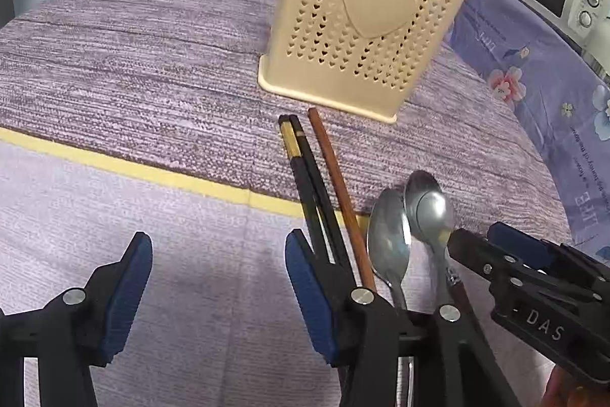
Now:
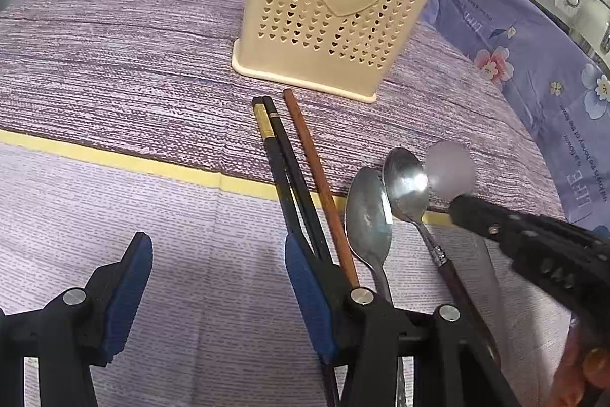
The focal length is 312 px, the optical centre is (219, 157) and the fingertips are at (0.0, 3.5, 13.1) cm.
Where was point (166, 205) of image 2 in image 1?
[196, 219]
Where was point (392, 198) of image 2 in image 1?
[413, 220]
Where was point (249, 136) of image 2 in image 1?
[276, 154]
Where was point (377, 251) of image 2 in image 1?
[395, 270]
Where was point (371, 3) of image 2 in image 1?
[397, 26]
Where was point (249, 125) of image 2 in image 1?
[275, 143]
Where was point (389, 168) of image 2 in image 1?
[410, 189]
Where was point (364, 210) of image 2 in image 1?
[385, 229]
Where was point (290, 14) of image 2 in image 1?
[318, 34]
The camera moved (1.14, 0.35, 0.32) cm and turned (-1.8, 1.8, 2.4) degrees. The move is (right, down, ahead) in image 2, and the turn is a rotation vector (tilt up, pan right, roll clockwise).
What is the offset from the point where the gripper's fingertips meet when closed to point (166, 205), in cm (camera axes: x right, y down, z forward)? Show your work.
In image 1: (196, 219)
Lens distortion: small
Without the rotation = (196, 219) rotated by (1.8, -1.8, -2.4) degrees = (189, 210)
Disparity in x = 189 - 166 = 23 px
Pixels from centre = 189 - 219 = -30 px
Depth = (focal length * move right - pixels from centre * move ahead) / disparity = (312 * 1.14 - (-30) * 0.32) / 23 = (355.68 - (-9.6)) / 23 = 365.28 / 23 = 15.9 cm
Right of the camera = (x - centre x) * depth / focal length = (166 - 219) * 15.9 / 312 = -2.7 cm
Down from the camera = (y - centre y) * depth / focal length = (205 - 157) * 15.9 / 312 = 2.4 cm
Offset = (right, down, depth) - fingertips = (-2.7, 2.4, 15.9) - (0.0, 3.5, 13.1) = (-2.7, -1.1, 2.8) cm
Between the fingers? no
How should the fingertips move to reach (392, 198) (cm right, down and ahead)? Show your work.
In image 1: (413, 220)
Lens distortion: too large to triangulate
Estimated depth ~ 16.8 cm
Right of the camera ~ 10.6 cm
Down from the camera ~ 2.5 cm
Offset = (right, down, depth) - fingertips = (10.6, 2.5, 16.8) - (0.0, 3.5, 13.1) = (10.6, -1.0, 3.7) cm
Between the fingers? no
